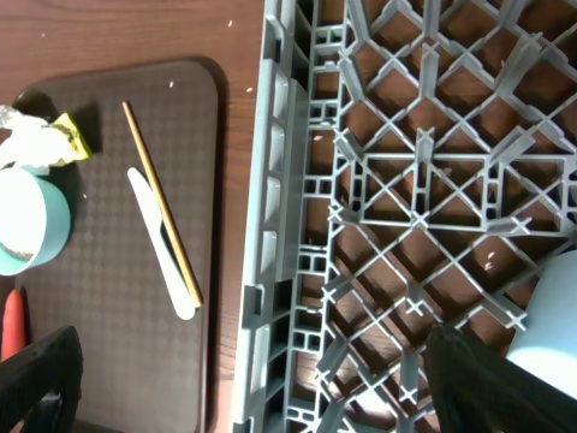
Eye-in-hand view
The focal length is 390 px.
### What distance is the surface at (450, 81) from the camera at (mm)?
327mm.

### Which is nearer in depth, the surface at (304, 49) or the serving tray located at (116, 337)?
The surface at (304, 49).

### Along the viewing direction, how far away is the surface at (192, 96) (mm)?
399mm.

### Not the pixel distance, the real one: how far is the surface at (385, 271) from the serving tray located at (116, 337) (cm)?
29cm or so.

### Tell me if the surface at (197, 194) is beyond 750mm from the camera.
no

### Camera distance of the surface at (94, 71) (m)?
About 0.44m.

